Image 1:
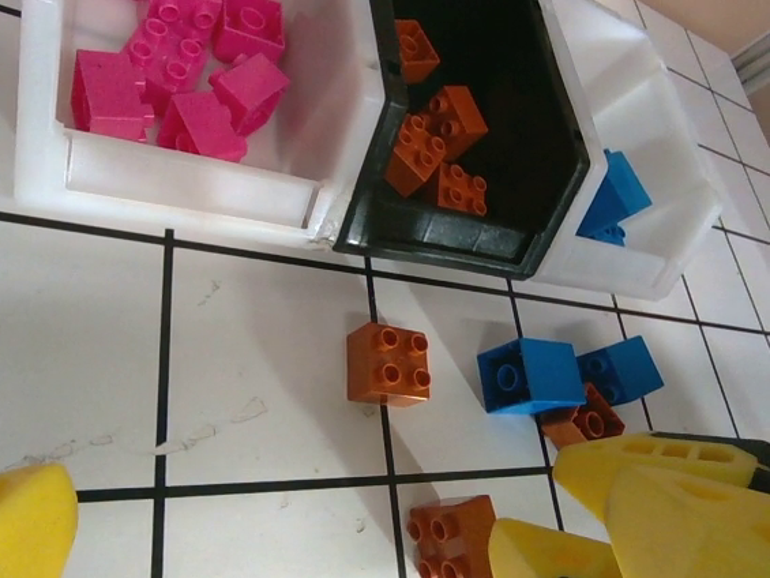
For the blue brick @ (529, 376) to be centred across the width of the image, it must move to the left.
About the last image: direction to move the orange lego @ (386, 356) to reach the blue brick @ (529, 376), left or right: right
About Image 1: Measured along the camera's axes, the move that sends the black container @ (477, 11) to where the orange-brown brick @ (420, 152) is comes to 4.1 cm to the left, 9.5 cm down and 3.4 cm back.
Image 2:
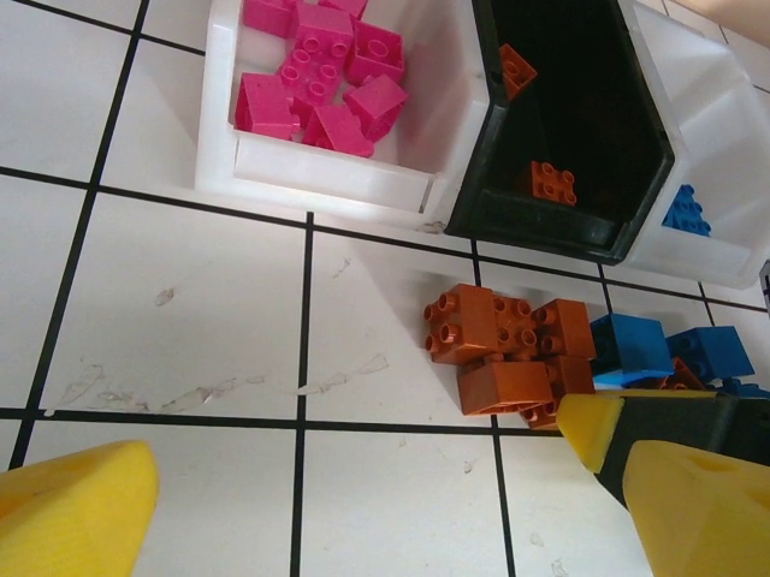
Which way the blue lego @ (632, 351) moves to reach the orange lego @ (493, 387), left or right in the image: left.
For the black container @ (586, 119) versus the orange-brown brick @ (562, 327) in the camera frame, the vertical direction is up.
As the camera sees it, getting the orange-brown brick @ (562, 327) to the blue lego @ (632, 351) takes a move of 4.3 cm to the right, 1.4 cm down and 1.2 cm forward.
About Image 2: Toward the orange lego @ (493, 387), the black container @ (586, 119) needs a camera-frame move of 8.5 cm to the left, 15.8 cm down and 9.7 cm back.
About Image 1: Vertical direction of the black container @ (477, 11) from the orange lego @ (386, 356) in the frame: up
